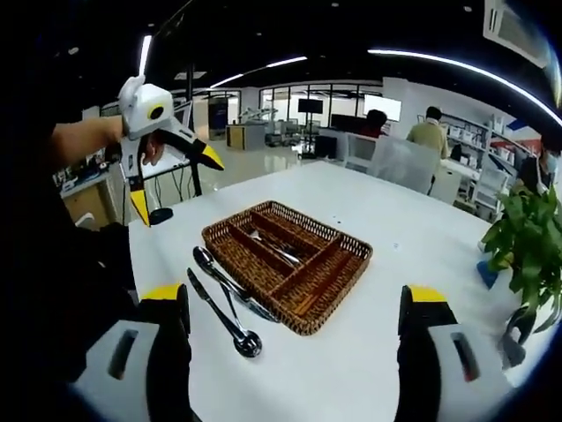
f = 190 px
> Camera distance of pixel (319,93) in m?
Around 5.04 meters.
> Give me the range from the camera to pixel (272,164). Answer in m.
Around 4.09 meters.
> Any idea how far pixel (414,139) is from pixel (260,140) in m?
Around 4.53 meters.
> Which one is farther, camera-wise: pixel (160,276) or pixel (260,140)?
Pixel (260,140).
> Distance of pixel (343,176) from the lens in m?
Around 0.99 meters.
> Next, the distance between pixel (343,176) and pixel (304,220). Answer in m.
Around 0.58 meters.
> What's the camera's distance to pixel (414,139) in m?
Around 1.54 meters.
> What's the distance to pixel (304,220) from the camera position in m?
Around 0.53 meters.
